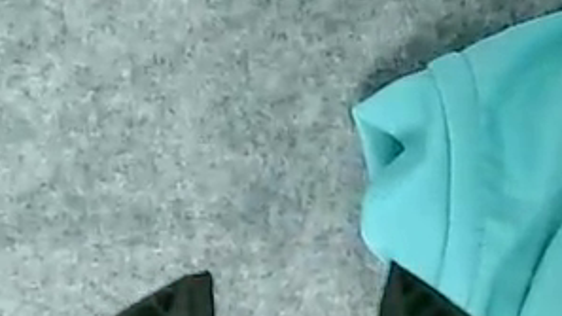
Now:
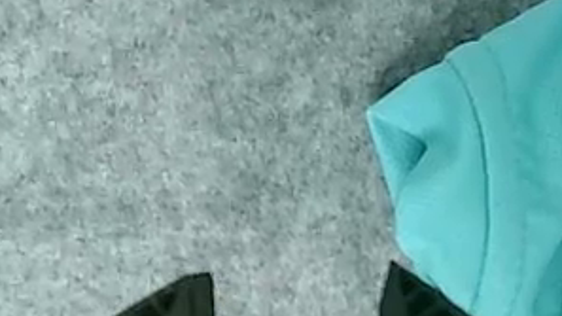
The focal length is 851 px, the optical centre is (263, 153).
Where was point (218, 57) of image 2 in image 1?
[233, 74]
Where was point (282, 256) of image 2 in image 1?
[289, 266]
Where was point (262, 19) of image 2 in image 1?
[275, 39]
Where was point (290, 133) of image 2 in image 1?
[299, 148]
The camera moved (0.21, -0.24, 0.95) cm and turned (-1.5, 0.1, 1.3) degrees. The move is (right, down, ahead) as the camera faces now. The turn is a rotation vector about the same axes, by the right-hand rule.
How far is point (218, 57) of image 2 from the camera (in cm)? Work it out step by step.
Same point in image 1: (233, 74)
Lens distortion: small
Corrected for the turn = (233, 74) rotated by (1.5, -0.1, -1.3) degrees = (229, 52)
Shift in x = 229 - 218 = 11 px
Pixels from centre = 229 - 263 = -34 px
Depth = (focal length · move right - pixels from centre · move ahead) / shift = (851 · 0.21 - (-34) · 0.95) / 11 = (178.71 - (-32.3)) / 11 = 211.01 / 11 = 19.2 cm
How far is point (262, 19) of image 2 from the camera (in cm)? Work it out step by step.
Same point in image 1: (275, 39)
Lens distortion: small
Corrected for the turn = (275, 39) rotated by (1.5, -0.1, -1.3) degrees = (271, 16)
Shift in x = 271 - 262 = 9 px, too small to triangulate
Depth by eye ≈ 19.5 cm
